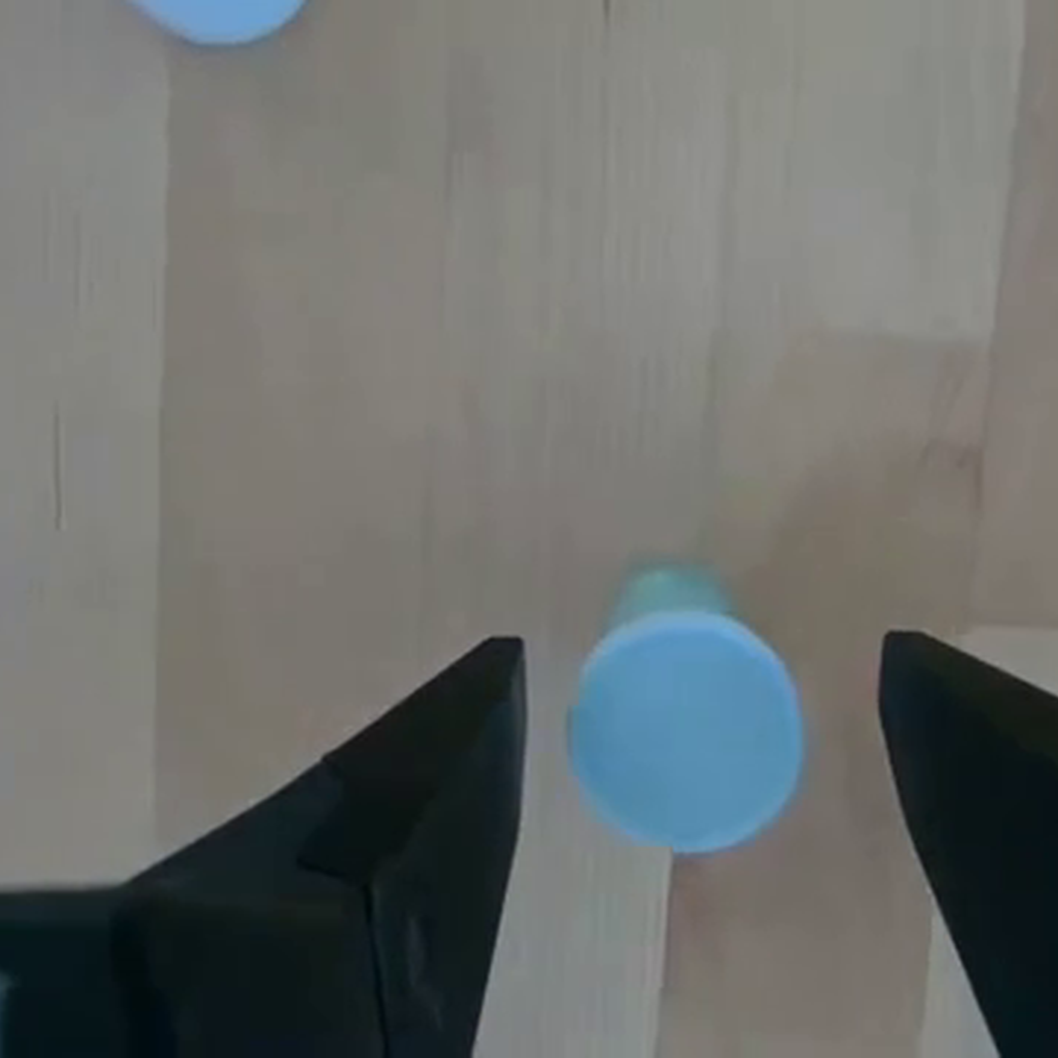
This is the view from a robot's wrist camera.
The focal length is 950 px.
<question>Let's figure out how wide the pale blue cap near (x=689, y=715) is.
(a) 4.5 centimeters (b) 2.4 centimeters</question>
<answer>b</answer>
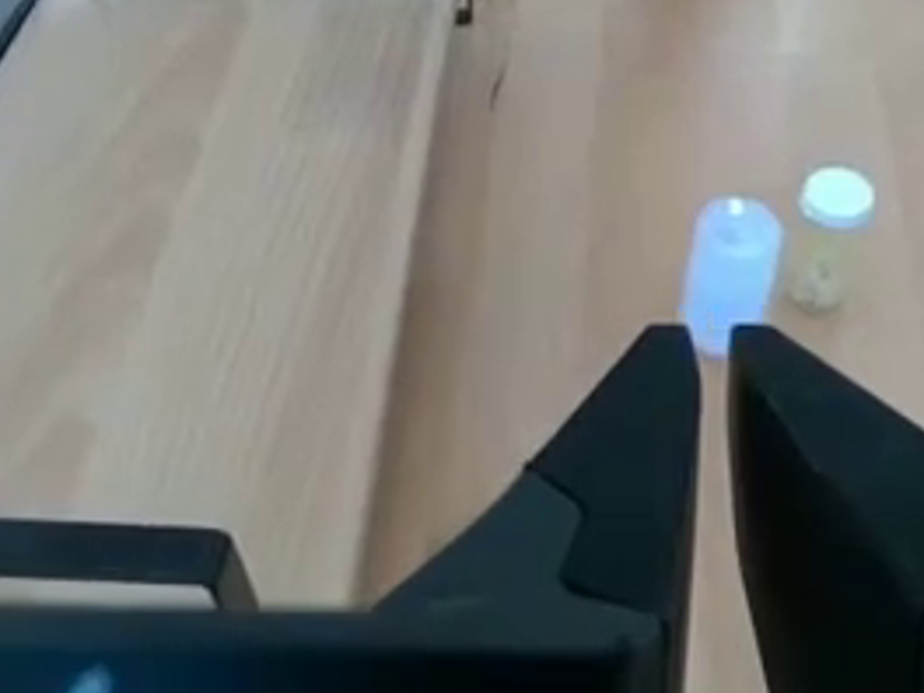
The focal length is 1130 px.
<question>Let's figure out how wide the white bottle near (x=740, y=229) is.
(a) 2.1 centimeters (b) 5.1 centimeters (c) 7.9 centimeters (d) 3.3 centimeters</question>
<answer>d</answer>
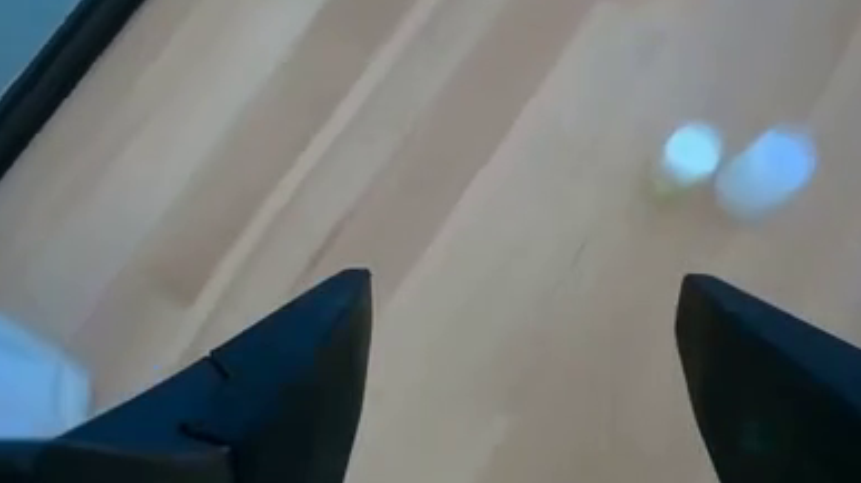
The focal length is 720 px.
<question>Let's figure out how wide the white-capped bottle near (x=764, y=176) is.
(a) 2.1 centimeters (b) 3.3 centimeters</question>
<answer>b</answer>
